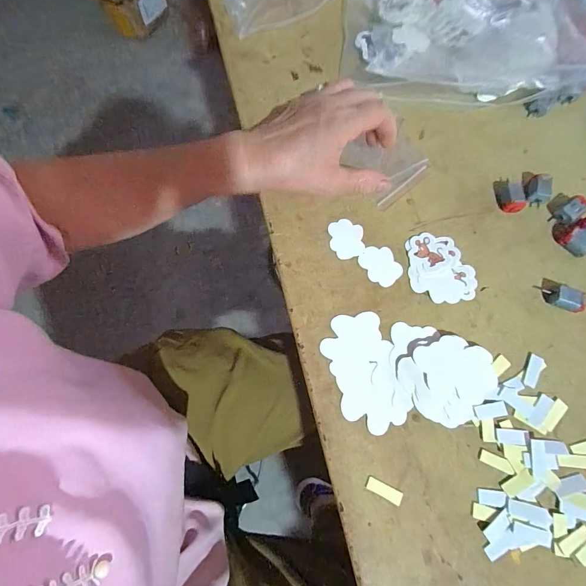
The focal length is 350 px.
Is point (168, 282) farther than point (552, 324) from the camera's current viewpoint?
Yes

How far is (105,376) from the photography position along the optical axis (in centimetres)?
34.1

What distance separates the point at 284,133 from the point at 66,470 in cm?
29.4

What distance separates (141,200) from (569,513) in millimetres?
432

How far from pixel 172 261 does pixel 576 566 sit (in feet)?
3.717

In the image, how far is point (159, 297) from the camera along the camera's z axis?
1109 millimetres

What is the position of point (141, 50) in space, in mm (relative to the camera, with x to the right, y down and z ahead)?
(-682, -1090, 1565)

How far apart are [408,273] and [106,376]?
311 millimetres

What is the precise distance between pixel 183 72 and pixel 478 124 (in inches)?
59.44

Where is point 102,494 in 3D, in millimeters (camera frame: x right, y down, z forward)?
(-139, 148, 254)

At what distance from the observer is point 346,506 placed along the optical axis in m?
0.272

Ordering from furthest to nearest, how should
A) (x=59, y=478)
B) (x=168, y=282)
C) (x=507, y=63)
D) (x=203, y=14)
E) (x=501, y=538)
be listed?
1. (x=203, y=14)
2. (x=168, y=282)
3. (x=507, y=63)
4. (x=501, y=538)
5. (x=59, y=478)

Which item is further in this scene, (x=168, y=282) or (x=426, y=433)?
(x=168, y=282)

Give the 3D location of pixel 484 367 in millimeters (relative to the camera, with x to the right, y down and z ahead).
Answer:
(165, 65, 301)

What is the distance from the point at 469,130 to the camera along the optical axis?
388 mm

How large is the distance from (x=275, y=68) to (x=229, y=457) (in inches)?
18.72

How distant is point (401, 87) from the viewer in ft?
1.274

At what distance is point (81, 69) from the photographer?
1.550 m

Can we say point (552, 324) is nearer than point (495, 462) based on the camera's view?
No

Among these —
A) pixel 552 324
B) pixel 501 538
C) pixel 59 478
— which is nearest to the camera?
pixel 59 478

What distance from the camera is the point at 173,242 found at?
1.187 metres

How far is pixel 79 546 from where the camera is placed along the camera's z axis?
229 millimetres

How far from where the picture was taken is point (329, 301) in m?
0.325
